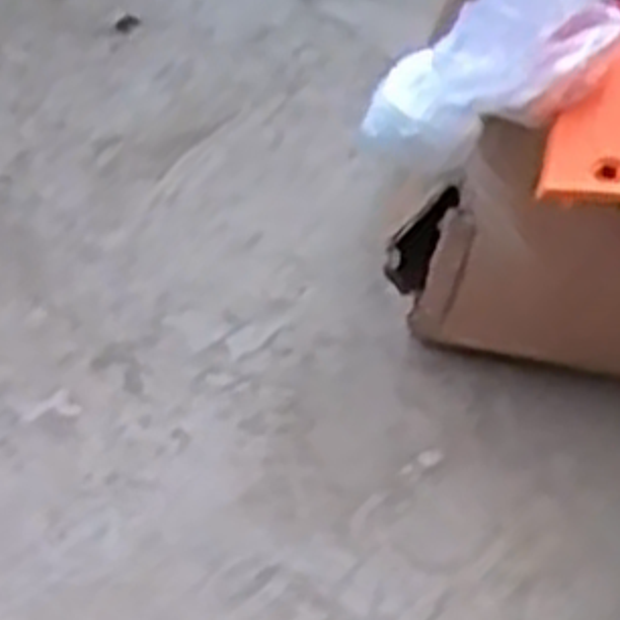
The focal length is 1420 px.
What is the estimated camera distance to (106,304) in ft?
3.352

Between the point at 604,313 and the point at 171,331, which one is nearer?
the point at 604,313

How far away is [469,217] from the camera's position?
934 mm

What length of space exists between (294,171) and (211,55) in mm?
142

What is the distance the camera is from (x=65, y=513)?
89.9 cm

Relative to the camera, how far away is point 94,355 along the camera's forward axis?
98.7cm

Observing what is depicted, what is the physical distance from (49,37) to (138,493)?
0.452m

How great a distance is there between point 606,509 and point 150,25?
1.853 ft

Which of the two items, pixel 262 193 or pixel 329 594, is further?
pixel 262 193

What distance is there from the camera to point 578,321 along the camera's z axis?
2.980 feet

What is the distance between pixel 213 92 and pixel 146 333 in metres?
0.252

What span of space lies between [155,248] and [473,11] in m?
0.359

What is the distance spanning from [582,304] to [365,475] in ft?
0.573

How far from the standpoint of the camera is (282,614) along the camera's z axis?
2.850ft

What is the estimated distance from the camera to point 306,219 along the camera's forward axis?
109.4 cm

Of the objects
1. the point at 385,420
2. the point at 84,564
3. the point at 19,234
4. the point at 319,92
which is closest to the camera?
the point at 84,564

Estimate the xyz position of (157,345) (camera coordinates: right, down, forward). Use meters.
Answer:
(-0.108, 0.025, 1.000)

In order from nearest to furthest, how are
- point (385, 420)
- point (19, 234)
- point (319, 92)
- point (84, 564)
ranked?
1. point (84, 564)
2. point (385, 420)
3. point (19, 234)
4. point (319, 92)

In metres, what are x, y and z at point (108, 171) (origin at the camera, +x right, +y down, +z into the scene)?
(-0.156, -0.107, 1.103)

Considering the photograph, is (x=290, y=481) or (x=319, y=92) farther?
(x=319, y=92)

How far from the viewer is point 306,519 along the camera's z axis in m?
0.913

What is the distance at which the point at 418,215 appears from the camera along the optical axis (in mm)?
974

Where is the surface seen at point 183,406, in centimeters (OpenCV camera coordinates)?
(-8.6, 6.5, 96.5)
